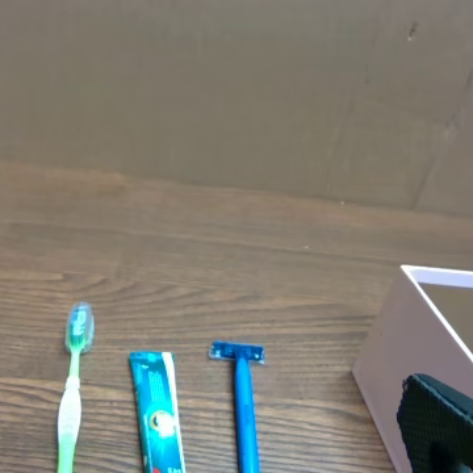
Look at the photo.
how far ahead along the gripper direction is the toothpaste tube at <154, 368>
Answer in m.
0.159 m

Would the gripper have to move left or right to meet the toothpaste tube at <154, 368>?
left

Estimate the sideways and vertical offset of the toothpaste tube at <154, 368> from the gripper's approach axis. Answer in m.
0.028 m left, 0.143 m down

